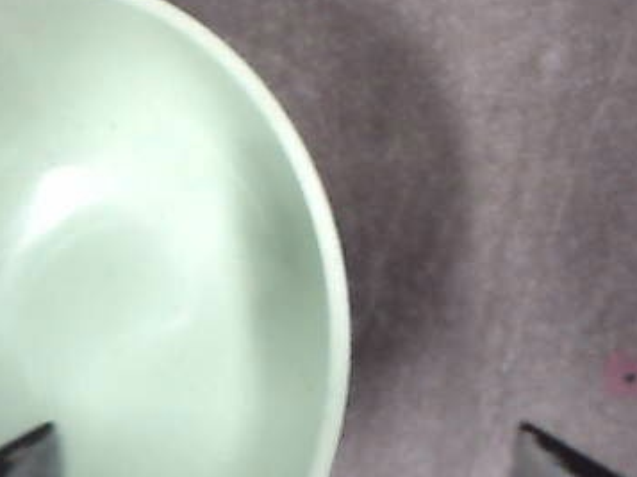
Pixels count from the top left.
Prompt: What's the approach distance from the fingertips to the green bowl near (27, 327)?
Response: 7.5 cm.

Prompt: What's the horizontal offset of the green bowl near (27, 327) from the tool tip in this view?
Response: Left by 6.7 cm.

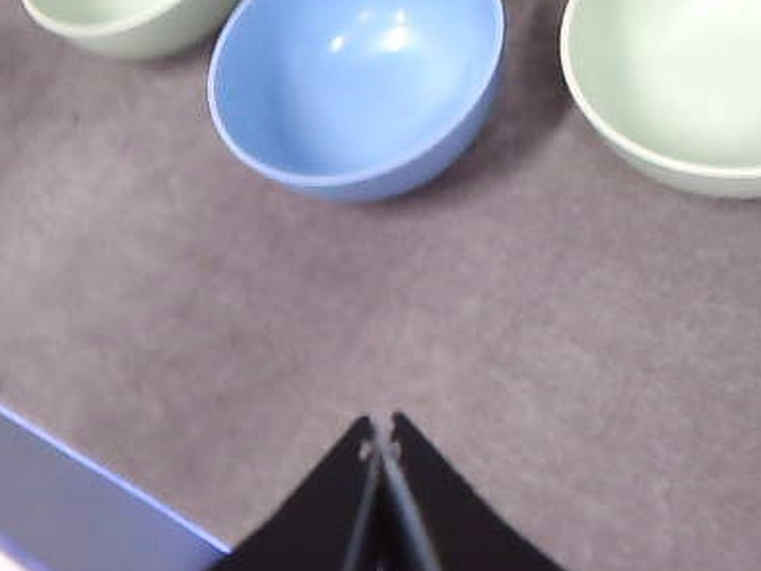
Prompt: What's the approach distance from the fingertips to the blue bowl near (358, 63)?
Response: 33.6 cm.

Prompt: What's the horizontal offset of the blue bowl near (358, 63) from the tool tip in this view?
Response: Left by 1.1 cm.

